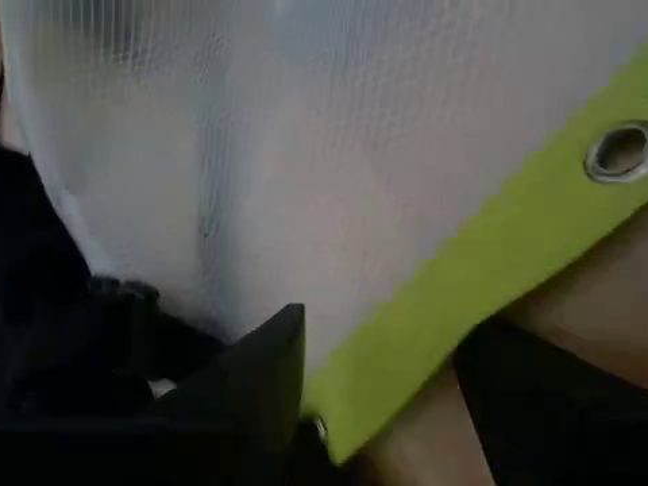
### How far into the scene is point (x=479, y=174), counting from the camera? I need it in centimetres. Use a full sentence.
Looking through the camera, point (x=479, y=174) is about 9.4cm away.

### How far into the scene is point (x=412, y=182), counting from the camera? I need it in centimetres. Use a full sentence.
Looking through the camera, point (x=412, y=182) is about 10.5cm away.

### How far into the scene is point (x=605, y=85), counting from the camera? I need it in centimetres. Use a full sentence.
Looking through the camera, point (x=605, y=85) is about 7.8cm away.

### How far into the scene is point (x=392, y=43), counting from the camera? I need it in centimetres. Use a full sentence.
Looking through the camera, point (x=392, y=43) is about 10.9cm away.

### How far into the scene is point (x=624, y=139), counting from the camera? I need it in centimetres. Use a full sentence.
Looking through the camera, point (x=624, y=139) is about 7.7cm away.

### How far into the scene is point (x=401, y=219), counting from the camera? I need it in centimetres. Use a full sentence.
Looking through the camera, point (x=401, y=219) is about 10.7cm away.

